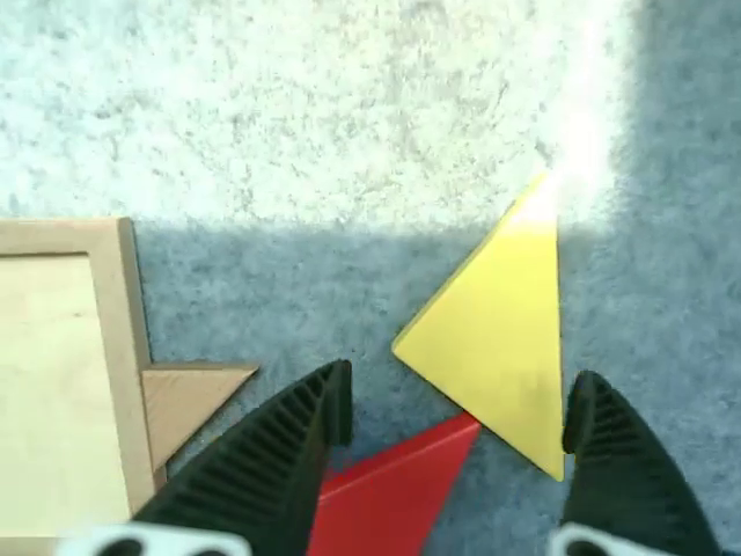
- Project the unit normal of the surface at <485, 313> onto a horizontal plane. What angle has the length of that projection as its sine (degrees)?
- 1°
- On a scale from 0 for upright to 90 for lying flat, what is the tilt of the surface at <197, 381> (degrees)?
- 86°
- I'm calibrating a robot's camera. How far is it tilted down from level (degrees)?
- 78°
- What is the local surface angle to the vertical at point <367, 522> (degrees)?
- 86°
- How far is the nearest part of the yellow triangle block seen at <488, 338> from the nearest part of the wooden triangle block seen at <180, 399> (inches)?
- 1.6 in
